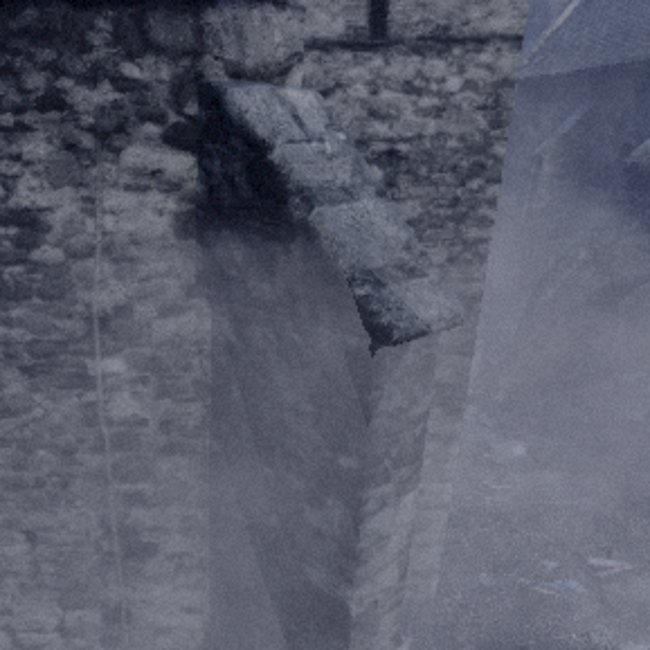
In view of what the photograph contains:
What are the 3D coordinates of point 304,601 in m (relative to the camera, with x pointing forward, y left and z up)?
(4.94, 0.14, -1.97)

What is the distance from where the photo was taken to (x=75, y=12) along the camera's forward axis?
4.60 m

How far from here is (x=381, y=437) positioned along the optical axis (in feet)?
14.4

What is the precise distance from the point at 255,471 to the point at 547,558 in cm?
713

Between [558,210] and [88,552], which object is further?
[558,210]

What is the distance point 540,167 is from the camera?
77.6 ft

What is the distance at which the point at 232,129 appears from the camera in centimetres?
466

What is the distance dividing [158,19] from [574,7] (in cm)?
2521

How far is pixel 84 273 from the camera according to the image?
495 centimetres

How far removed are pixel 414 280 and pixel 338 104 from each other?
3.57m

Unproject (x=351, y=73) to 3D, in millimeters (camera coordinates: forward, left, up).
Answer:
(7476, -147, 2265)

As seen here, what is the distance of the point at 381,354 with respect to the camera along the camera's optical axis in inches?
166

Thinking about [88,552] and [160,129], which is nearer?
[160,129]

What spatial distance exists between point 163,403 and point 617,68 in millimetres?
19527

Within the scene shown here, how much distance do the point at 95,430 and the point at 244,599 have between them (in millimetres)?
1797

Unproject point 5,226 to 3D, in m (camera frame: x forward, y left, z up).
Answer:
(4.75, 2.17, 0.67)

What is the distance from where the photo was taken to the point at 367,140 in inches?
302

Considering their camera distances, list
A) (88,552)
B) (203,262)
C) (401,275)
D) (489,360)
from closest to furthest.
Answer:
(401,275)
(203,262)
(88,552)
(489,360)

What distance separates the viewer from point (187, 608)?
578 centimetres

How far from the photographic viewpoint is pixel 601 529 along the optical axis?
37.7 ft

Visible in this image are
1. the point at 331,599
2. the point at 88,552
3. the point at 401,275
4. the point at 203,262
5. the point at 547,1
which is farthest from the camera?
the point at 547,1

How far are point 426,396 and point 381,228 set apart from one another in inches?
41.6

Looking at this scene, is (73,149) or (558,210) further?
(558,210)
